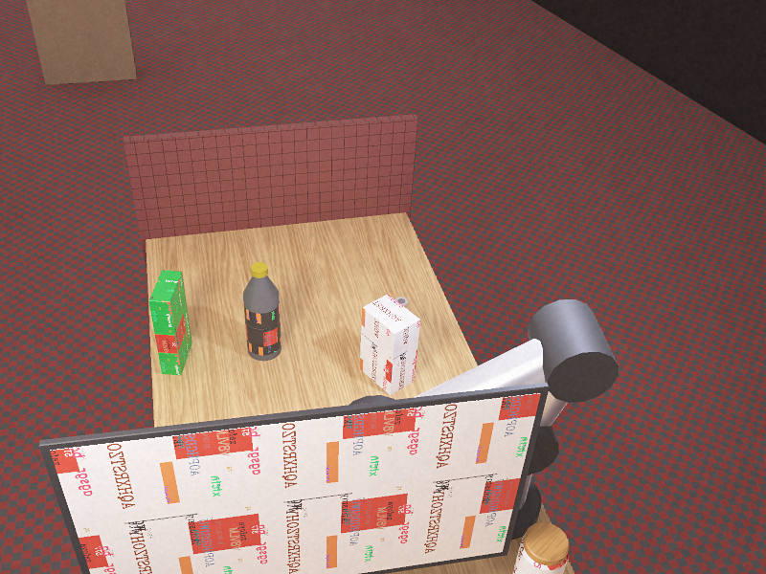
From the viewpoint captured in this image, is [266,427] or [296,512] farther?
[296,512]

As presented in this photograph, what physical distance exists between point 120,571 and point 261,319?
0.587m

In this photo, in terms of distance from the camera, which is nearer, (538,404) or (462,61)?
(538,404)

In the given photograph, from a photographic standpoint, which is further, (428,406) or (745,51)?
(745,51)

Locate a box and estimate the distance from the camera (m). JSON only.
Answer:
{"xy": [170, 321], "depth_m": 1.449}

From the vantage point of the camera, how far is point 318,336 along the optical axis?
5.363ft

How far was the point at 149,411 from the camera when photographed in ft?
8.204

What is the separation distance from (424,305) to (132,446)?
3.056 feet

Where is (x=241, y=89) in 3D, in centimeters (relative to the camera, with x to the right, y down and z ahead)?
(-71.6, -100.2, 417.3)

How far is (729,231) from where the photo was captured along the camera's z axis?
338.5 centimetres

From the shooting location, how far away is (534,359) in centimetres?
110.2

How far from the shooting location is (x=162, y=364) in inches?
59.76

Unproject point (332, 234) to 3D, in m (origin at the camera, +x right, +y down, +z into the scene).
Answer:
(-0.116, -0.120, 1.900)

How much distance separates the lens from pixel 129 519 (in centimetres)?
94.5

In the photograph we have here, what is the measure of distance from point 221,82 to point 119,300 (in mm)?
1730

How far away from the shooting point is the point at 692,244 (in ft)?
10.844

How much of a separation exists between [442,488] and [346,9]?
177.33 inches

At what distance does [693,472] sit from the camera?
2.416 metres
